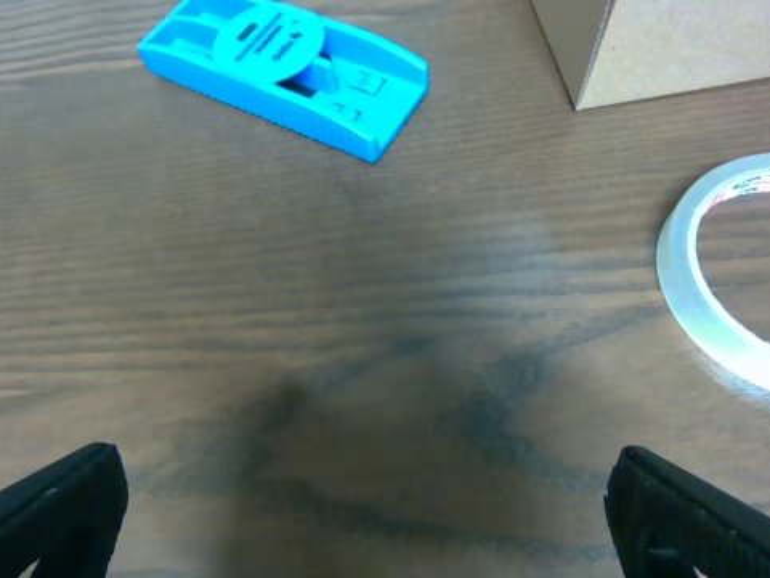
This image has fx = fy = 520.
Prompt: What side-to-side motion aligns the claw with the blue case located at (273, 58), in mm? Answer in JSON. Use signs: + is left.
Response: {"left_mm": 40}

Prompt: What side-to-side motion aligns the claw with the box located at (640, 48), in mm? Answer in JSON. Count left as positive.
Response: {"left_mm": -115}

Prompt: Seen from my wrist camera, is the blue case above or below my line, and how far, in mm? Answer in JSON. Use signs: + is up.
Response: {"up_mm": 62}

